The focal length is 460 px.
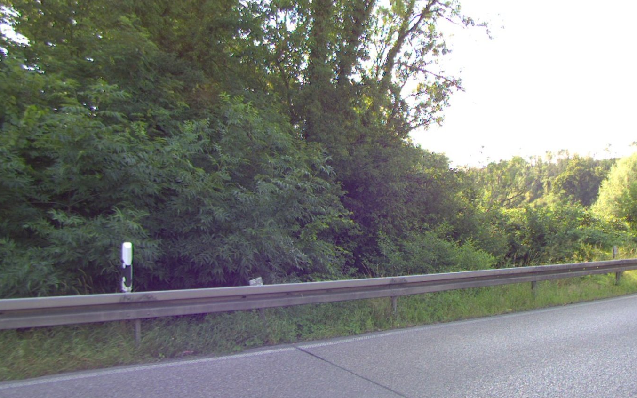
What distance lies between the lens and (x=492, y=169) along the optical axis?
28514 millimetres

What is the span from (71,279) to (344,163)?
10373 mm

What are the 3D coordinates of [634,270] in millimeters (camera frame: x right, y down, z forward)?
(8974, 1946, 12710)

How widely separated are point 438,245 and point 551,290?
444cm

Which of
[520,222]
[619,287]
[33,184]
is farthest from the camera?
[520,222]

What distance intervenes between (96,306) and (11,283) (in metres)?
1.15

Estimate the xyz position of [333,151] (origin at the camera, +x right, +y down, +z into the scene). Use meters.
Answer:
(0.53, -1.59, 16.29)

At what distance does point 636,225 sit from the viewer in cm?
2045

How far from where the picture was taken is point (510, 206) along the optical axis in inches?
1232

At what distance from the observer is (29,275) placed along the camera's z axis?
5.39 m

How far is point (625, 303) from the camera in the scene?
29.5 ft

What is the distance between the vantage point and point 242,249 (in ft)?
22.3

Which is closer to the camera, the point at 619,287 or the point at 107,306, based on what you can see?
the point at 107,306

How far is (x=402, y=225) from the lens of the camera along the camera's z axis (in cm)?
1803

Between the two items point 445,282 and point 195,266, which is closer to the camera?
point 195,266

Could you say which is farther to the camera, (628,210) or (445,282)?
(628,210)

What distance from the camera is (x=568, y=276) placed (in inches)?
448

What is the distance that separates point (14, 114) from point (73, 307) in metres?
3.92

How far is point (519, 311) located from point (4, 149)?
8761 mm

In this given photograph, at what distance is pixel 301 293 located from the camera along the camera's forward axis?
656 centimetres

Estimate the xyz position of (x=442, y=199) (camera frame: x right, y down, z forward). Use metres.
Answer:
(5.89, 0.01, 21.68)

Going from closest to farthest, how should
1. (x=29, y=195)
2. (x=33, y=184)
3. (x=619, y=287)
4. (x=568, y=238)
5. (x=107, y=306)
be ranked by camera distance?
(x=107, y=306)
(x=29, y=195)
(x=33, y=184)
(x=619, y=287)
(x=568, y=238)

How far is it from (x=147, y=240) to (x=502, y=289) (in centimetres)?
688
